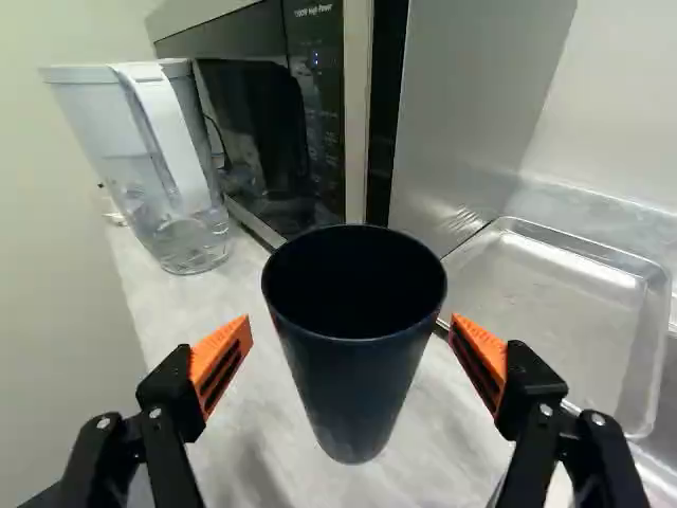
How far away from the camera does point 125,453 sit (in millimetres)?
102

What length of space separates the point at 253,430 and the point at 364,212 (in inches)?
8.29

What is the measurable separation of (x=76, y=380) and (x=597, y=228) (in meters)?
1.325

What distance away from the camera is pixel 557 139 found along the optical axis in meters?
0.411

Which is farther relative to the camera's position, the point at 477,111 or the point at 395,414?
the point at 477,111

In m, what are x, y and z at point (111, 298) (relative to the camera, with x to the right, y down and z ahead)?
(-0.663, 0.095, 0.702)

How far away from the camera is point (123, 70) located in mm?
203

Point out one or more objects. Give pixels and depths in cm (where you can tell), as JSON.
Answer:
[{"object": "dark navy cup", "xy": [359, 370], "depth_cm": 10.3}, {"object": "water pitcher", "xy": [160, 159]}, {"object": "empty metal tray", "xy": [571, 277], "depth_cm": 36.0}, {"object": "microwave", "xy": [280, 118]}]

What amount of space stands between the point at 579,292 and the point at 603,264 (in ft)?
0.318

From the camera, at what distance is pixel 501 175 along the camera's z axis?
0.369 metres

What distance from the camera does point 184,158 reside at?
22.9 cm

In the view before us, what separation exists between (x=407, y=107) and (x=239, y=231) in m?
0.397

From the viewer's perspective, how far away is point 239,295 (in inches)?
13.77

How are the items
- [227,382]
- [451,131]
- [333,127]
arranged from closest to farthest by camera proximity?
[227,382]
[333,127]
[451,131]

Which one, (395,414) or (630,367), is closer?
(395,414)

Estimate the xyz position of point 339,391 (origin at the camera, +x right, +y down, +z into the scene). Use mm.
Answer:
(-4, 58, 116)

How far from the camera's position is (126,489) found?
0.096 metres

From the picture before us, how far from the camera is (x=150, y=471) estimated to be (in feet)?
0.277
